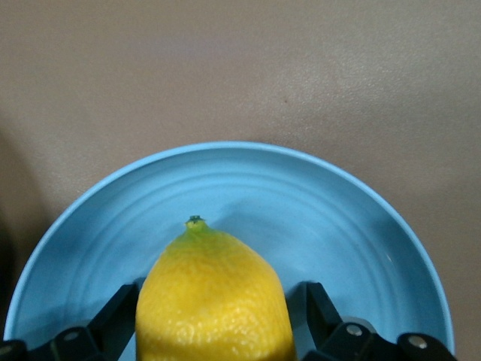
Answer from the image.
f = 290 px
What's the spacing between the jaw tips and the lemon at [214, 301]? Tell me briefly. Looks like 2.7 inches.
